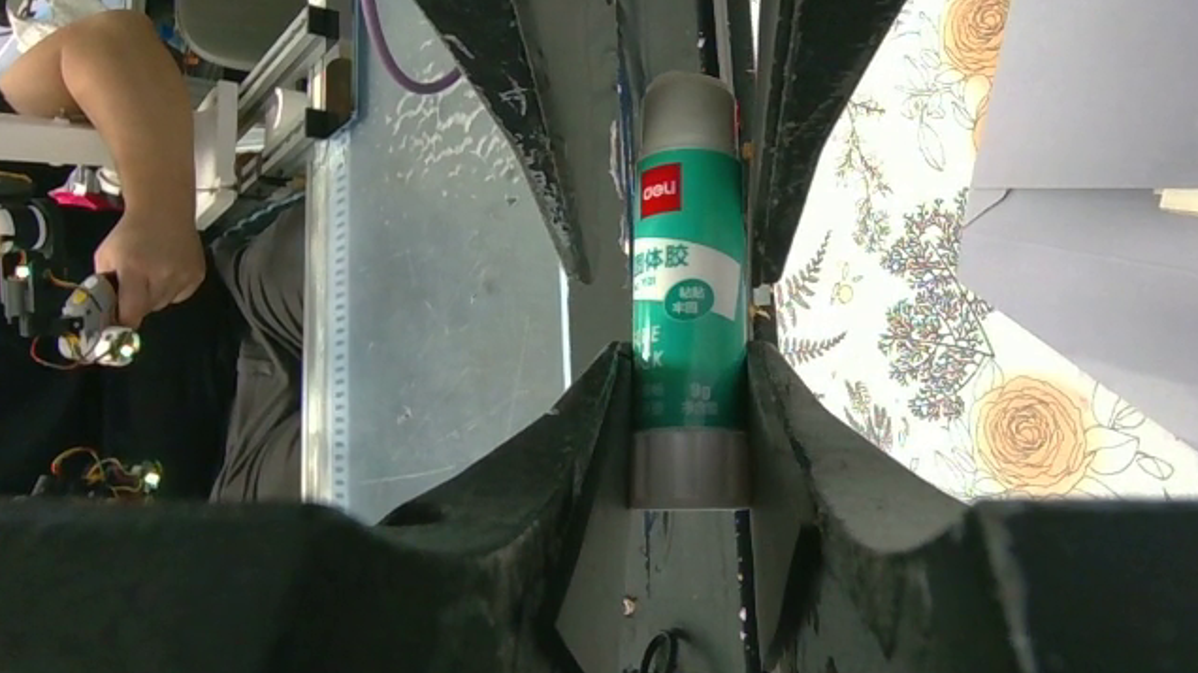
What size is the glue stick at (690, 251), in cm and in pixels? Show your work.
Actual span ≈ 7.6 cm
Opposite edges: (690, 74), (690, 508)
Span in the image = 508 - 74 = 434 px
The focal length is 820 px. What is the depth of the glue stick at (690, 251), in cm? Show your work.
Depth = focal length · actual span / span in the image = 820 · 7.6 / 434 = 14.4 cm
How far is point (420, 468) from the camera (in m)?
0.597
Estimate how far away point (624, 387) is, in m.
0.123
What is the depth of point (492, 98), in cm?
12.3
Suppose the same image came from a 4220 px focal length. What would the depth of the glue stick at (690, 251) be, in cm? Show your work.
Depth = focal length · actual span / span in the image = 4220 · 7.6 / 434 = 73.9 cm
